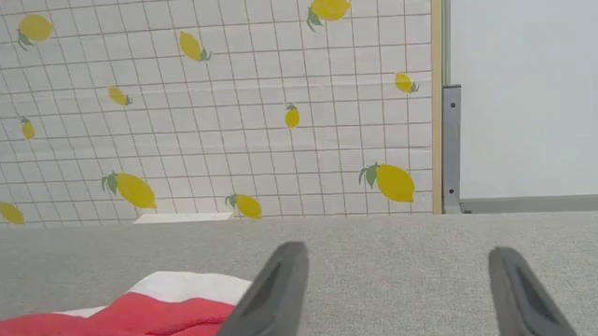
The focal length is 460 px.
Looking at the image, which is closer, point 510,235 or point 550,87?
point 510,235

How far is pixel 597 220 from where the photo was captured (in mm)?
405

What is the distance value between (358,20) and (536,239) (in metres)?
0.605

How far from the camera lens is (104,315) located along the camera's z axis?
0.987 ft

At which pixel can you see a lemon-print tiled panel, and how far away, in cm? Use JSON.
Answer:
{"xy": [158, 115], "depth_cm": 104.0}

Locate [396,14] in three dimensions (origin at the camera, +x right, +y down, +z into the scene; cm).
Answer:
(18.1, -28.1, 86.0)

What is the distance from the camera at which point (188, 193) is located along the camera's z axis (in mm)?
1094

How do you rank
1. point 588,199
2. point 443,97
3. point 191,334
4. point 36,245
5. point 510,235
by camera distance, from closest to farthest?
point 191,334 → point 510,235 → point 36,245 → point 443,97 → point 588,199

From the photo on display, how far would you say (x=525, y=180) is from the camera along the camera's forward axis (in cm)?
104.3

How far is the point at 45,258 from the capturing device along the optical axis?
1.592 ft

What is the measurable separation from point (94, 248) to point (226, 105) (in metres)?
0.550

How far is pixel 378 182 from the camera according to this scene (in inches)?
38.33

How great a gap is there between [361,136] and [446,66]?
0.241 meters

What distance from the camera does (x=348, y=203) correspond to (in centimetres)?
99.7

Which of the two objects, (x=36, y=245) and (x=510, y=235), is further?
(x=36, y=245)

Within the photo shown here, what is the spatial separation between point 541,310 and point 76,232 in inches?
21.40

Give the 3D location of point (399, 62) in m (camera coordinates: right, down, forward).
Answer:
(0.194, -0.201, 0.884)

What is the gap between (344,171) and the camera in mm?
985
